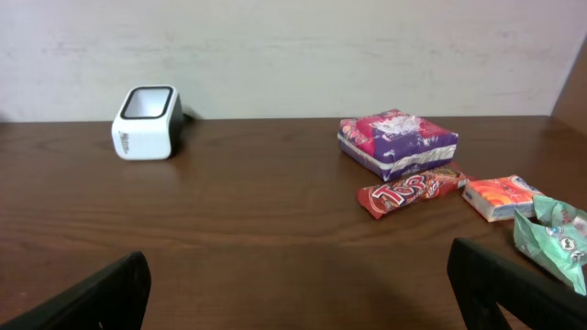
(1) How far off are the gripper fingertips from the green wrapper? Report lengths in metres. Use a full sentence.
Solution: Right now, the green wrapper is 0.299 m from the gripper tips.
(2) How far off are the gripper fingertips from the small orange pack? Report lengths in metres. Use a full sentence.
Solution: Right now, the small orange pack is 0.347 m from the gripper tips.
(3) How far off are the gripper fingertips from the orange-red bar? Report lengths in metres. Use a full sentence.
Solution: Right now, the orange-red bar is 0.312 m from the gripper tips.
